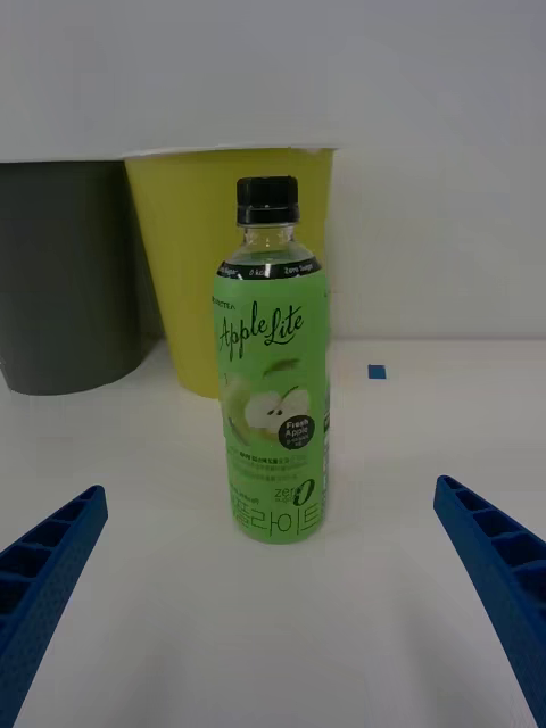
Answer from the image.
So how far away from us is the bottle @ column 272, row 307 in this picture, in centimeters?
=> 20.9 cm.
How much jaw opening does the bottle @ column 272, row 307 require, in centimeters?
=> 5.7 cm.
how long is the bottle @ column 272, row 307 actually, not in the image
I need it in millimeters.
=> 202 mm.
